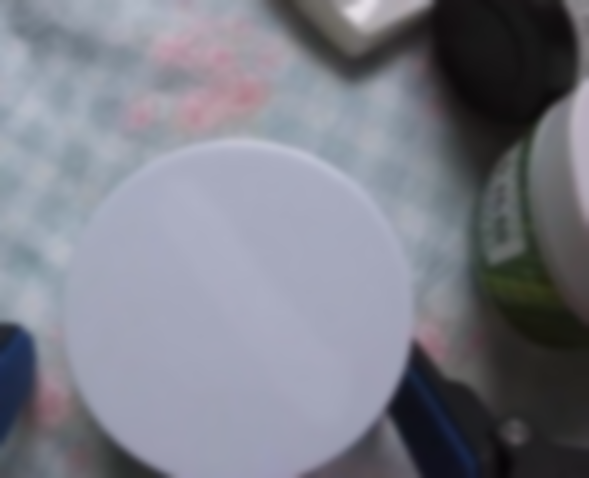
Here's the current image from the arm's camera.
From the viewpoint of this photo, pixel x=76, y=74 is 13.9 centimetres away.
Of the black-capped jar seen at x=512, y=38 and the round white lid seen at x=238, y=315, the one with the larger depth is the black-capped jar.
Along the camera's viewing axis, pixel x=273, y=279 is 8.9 centimetres out.
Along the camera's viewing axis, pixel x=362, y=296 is 9.0 centimetres out.
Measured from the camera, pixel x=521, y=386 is 13.0 centimetres away.
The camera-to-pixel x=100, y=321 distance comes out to 8.3 centimetres.
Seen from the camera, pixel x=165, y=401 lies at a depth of 8.2 centimetres.
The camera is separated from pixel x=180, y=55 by 14.4 centimetres.
